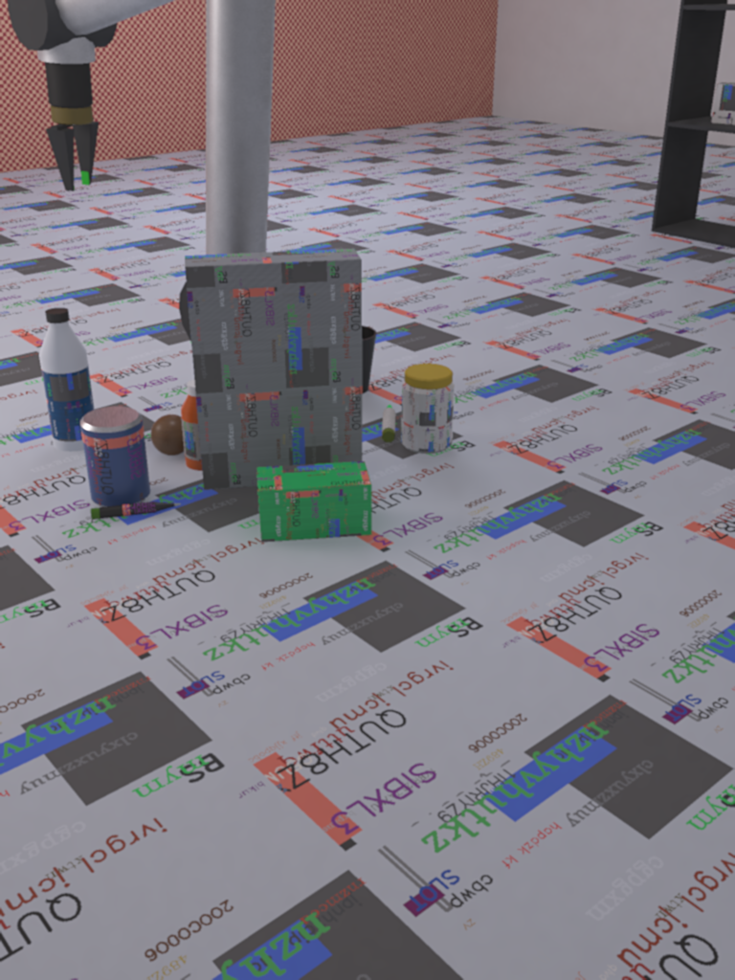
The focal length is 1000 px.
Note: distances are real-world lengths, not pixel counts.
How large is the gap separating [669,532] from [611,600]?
0.176 m

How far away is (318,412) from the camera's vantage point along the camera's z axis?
1256 millimetres

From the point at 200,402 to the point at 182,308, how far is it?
10.51 inches

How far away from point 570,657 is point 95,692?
451 millimetres

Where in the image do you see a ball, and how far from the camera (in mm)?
(167, 434), 1335 mm

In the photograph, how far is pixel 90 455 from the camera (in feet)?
3.950

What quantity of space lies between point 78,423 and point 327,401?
367 mm

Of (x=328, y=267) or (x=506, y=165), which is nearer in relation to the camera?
(x=328, y=267)

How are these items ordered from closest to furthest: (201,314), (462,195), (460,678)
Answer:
(460,678)
(201,314)
(462,195)

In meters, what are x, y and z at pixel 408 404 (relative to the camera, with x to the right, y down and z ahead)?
(0.055, -0.116, 1.350)

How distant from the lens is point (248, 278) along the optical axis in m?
1.164

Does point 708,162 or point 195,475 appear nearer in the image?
point 195,475

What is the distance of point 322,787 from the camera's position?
0.810 m

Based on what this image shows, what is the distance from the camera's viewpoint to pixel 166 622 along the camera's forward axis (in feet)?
3.335

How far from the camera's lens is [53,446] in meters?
1.399

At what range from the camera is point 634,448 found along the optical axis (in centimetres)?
139.1

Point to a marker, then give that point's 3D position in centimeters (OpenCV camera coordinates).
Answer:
[389,424], at (3.1, -9.4, 142.0)

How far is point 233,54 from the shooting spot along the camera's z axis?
4.016 feet

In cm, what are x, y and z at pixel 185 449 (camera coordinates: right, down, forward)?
(-24.4, -5.4, 132.9)
